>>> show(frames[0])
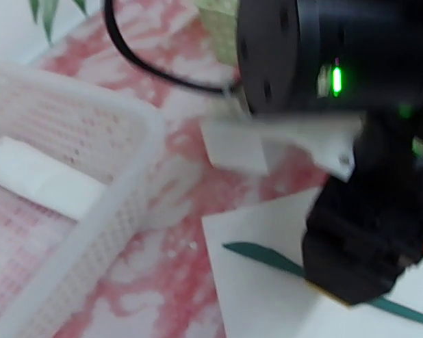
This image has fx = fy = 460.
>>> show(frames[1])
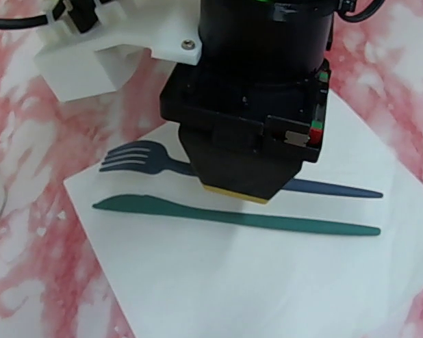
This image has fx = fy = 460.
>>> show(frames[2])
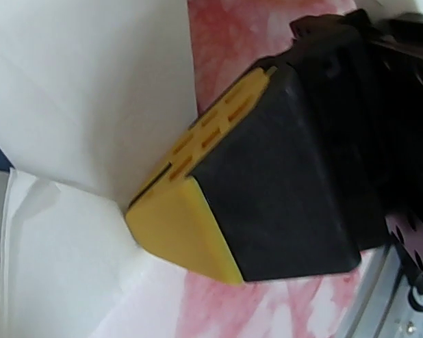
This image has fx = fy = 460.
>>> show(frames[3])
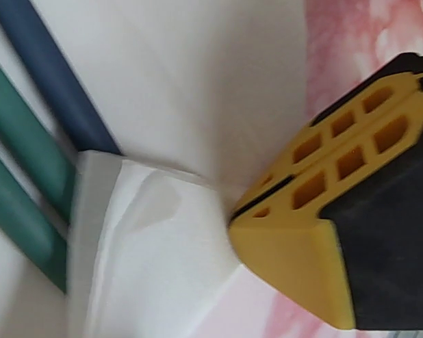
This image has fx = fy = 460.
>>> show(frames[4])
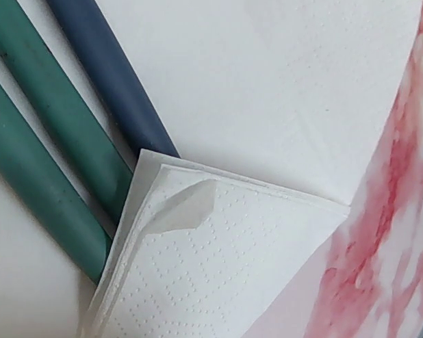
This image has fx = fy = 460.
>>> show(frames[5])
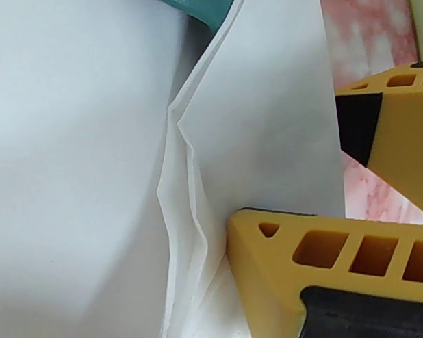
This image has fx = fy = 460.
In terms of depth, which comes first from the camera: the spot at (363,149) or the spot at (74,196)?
The spot at (74,196)
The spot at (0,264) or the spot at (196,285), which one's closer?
The spot at (0,264)
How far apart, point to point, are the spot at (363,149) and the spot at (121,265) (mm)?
97 mm
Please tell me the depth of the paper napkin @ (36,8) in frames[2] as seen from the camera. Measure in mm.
137 mm
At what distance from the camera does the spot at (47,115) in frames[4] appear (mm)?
77 mm
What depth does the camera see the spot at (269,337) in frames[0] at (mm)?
320 mm
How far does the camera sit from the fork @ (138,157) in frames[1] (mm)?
327 mm
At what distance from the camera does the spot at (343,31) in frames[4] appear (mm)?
146 mm
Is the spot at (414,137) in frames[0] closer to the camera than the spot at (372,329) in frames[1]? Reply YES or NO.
YES
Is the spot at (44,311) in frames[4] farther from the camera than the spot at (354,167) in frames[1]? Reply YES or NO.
NO
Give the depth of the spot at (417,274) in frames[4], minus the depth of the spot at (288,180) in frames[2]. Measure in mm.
86 mm
